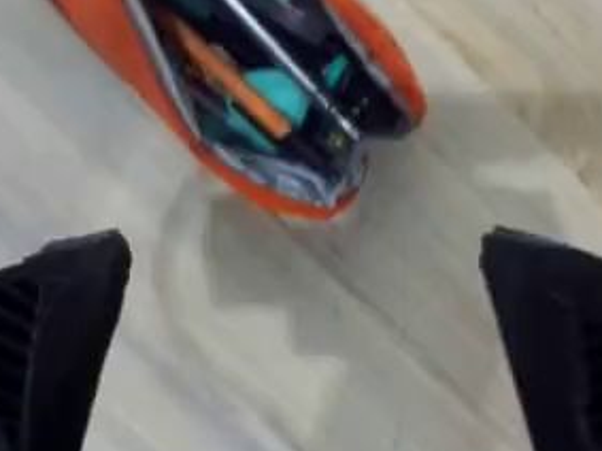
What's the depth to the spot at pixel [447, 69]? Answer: About 42.4 centimetres from the camera.
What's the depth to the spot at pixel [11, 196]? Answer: About 43.6 centimetres from the camera.
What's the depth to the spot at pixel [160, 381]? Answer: About 45.3 centimetres from the camera.
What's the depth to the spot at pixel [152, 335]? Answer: About 44.9 centimetres from the camera.
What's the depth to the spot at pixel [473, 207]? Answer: About 43.7 centimetres from the camera.
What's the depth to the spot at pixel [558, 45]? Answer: About 42.2 centimetres from the camera.
